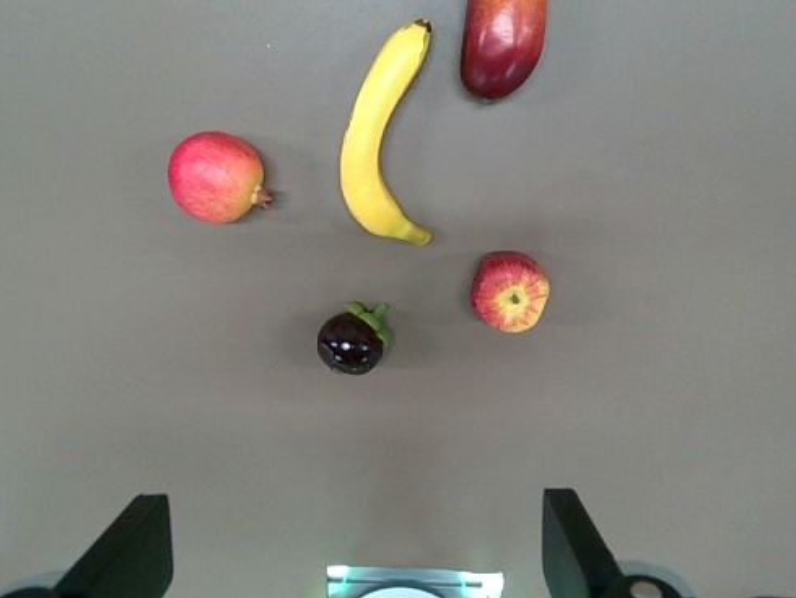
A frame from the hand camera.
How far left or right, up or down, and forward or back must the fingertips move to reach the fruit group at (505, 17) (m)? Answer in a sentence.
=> The move is 0.089m right, 0.224m up and 0.334m forward.
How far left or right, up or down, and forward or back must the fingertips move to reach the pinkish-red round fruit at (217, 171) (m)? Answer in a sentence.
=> The move is 0.139m left, 0.109m up and 0.358m forward.
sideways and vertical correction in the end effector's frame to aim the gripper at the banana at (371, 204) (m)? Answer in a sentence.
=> To line the gripper up with the banana at (371, 204) in its own frame, it should move 0.015m left and 0.083m up.
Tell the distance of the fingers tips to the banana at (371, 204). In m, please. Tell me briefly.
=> Approximately 0.398m.
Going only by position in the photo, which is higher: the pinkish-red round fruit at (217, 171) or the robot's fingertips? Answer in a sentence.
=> In the photo, the pinkish-red round fruit at (217, 171) appears higher than the robot's fingertips.
